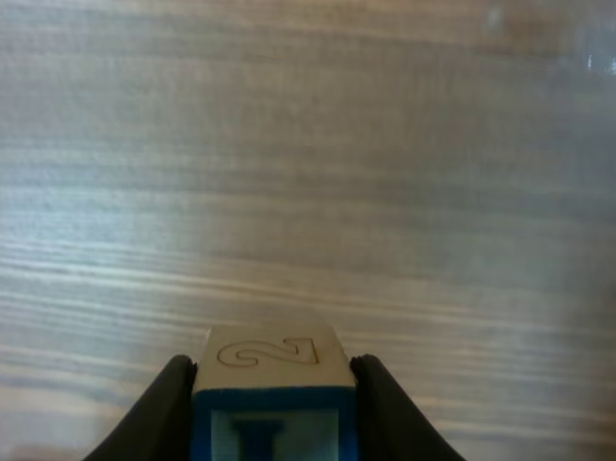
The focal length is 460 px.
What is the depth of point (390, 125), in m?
0.21
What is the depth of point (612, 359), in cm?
27.7
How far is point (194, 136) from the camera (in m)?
0.21
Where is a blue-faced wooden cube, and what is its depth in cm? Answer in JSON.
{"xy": [274, 382], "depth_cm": 8.1}
